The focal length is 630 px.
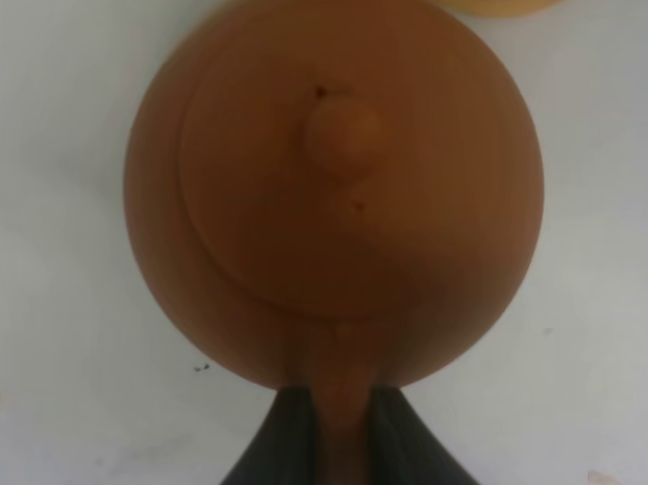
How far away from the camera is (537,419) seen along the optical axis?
0.21m

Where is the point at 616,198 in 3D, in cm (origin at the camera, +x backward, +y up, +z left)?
(-19.3, 1.3, -8.8)

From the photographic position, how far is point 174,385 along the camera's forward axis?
22.3 centimetres

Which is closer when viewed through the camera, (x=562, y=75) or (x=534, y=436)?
(x=562, y=75)

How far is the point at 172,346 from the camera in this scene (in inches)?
8.64

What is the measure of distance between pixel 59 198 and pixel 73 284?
3.0 cm

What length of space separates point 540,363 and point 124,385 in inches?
5.59

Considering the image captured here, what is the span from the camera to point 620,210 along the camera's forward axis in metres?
0.19

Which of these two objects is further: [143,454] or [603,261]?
[143,454]

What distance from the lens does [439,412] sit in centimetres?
21.7

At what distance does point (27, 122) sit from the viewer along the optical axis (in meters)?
0.20

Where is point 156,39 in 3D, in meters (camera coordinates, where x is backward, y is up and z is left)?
(-0.190, 0.061, 0.050)

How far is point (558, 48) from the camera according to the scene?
0.18m

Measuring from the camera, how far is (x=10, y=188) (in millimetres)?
206

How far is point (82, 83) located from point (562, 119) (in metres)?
0.14

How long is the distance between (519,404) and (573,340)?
0.092 ft

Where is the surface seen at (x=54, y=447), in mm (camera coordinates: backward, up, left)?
(-230, -74, 97)

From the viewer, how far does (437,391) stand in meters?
0.22

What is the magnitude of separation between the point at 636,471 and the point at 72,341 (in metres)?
0.20

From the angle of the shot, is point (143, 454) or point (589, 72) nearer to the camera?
point (589, 72)

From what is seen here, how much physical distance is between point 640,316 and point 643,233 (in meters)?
0.03
